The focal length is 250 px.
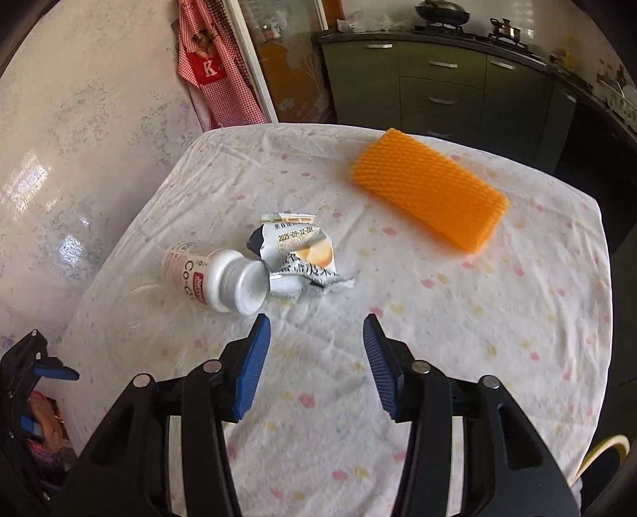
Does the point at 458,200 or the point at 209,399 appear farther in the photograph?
the point at 458,200

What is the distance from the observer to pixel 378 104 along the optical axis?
3.804 ft

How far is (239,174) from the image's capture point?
0.292m

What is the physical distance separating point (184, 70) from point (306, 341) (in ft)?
3.518

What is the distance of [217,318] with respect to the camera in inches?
7.13

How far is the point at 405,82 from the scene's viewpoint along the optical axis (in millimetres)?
974

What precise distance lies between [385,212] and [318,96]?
1267 millimetres

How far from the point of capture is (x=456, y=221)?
15.9 cm

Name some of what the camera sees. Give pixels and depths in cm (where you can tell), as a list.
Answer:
- white pill bottle (215, 278): 15.0 cm
- checked apron (215, 67): 65.1 cm
- orange foam net sleeve (428, 196)
- crumpled silver snack wrapper (296, 259): 15.8 cm

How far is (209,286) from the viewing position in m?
0.149

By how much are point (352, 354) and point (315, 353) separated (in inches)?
0.95

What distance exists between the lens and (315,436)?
0.121 metres

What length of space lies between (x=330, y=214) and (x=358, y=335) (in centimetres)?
11.3

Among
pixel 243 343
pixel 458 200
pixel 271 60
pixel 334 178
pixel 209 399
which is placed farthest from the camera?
pixel 271 60

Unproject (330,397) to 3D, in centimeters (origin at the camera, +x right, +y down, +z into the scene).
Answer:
(0.9, 8.4, 13.4)

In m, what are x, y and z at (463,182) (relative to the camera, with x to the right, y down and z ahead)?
(0.113, -0.060, 0.158)

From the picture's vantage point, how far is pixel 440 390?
6.2 centimetres

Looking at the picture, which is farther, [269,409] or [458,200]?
[458,200]
